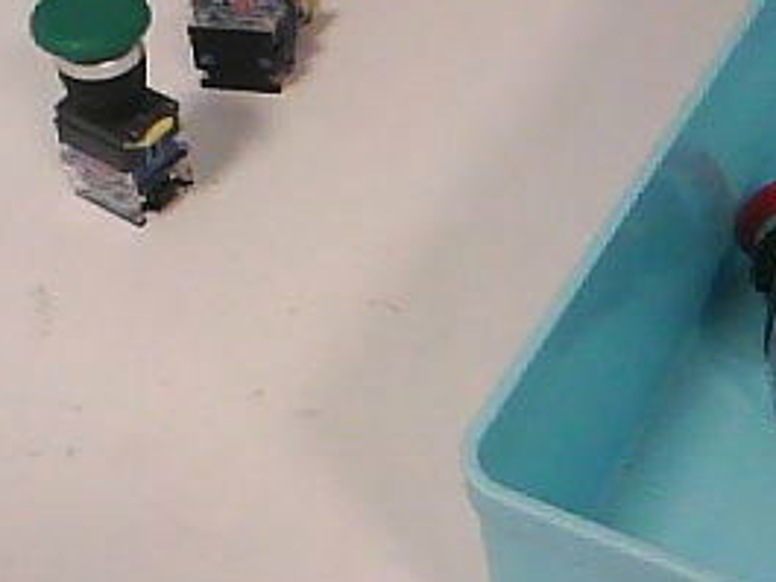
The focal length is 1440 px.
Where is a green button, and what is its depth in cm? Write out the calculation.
Position in the image: (95, 19)
Edges: (36, 39), (145, 3)
Span in pixels = √((145 - 36)² + (39 - 3)²) = 115 px
Actual span ≈ 3.7 cm
Depth = focal length × actual span / span in pixels = 1440 × 3.7 / 115 = 46.3 cm
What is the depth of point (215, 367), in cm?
48.3
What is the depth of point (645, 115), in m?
0.558
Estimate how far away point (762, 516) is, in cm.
44.1
